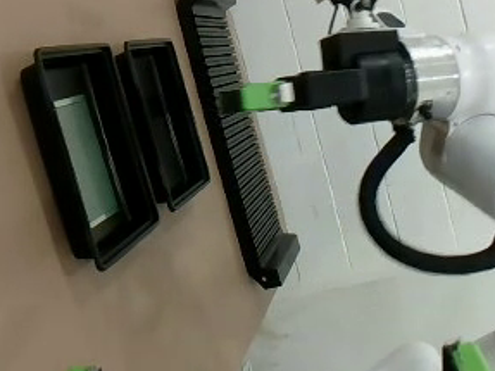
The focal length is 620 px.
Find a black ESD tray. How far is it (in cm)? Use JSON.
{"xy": [78, 109], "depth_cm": 55.6}
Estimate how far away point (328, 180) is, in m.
2.099
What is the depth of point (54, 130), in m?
0.477
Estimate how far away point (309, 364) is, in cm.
217.1
